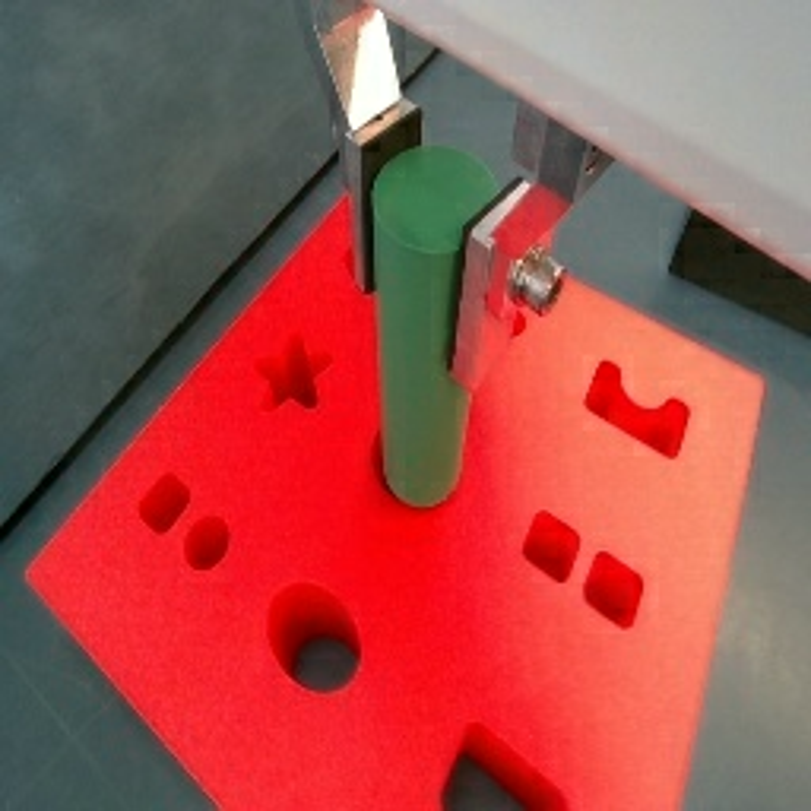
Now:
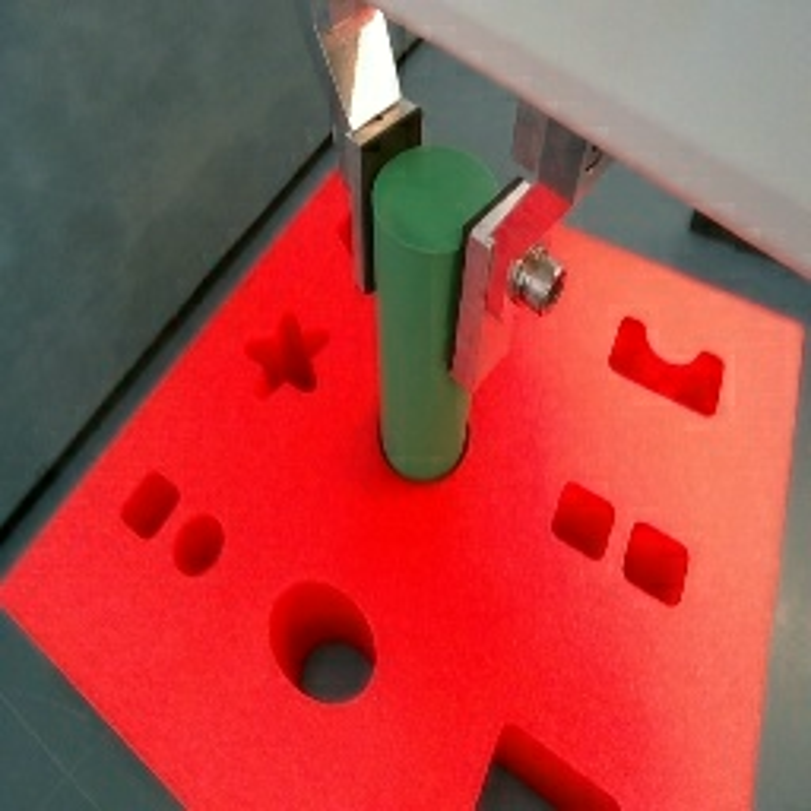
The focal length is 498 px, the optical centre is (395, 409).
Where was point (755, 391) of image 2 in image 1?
[714, 439]
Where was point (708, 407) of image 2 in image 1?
[672, 449]
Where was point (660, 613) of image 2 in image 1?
[614, 634]
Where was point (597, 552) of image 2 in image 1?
[562, 576]
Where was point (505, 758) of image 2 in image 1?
[471, 751]
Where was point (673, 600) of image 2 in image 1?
[626, 623]
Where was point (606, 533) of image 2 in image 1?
[571, 559]
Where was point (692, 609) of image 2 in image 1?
[642, 633]
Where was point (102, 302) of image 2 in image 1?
[120, 305]
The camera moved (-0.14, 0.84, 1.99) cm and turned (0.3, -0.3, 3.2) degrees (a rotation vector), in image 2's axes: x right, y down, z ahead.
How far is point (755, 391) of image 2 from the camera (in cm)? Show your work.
Match in image 1: (714, 439)
Lens distortion: small
Corrected for the turn = (714, 439) rotated by (-0.3, 0.3, -3.2) degrees = (719, 424)
Disparity in x = 719 − 755 = -36 px
Pixels from centre = 719 − 395 = 324 px
Depth = (focal length × move right − pixels from centre × move ahead) / disparity = (498 × (-0.14) − 324 × 1.99) / (-36) = (-69.72 − 644.76) / (-36) = -714.48 / (-36) = 19.8 cm
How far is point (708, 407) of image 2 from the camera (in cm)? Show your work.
Match in image 1: (672, 449)
Lens distortion: small, but non-square pixels can throw off triangulation
Depth by eye ≈ 20.2 cm
